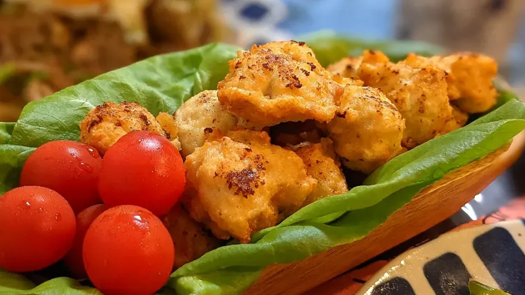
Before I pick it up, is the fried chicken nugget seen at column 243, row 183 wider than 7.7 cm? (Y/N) N.
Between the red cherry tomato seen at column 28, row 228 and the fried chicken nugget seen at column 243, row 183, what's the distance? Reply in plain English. My estimate is 6 cm.
